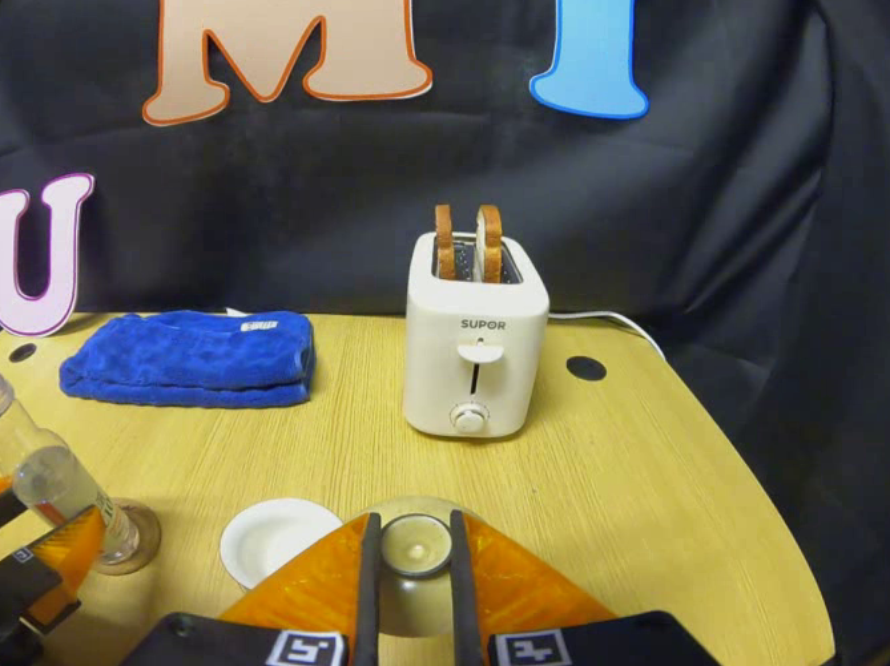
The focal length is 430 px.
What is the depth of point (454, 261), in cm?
44.6
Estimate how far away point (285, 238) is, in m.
0.588
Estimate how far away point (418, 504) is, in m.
0.147
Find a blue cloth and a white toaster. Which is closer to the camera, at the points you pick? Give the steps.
Blue cloth: pixel (177, 356), depth ≈ 48.9 cm
White toaster: pixel (472, 321), depth ≈ 34.4 cm
Comparison: 34.4 < 48.9
Closer to the camera: white toaster
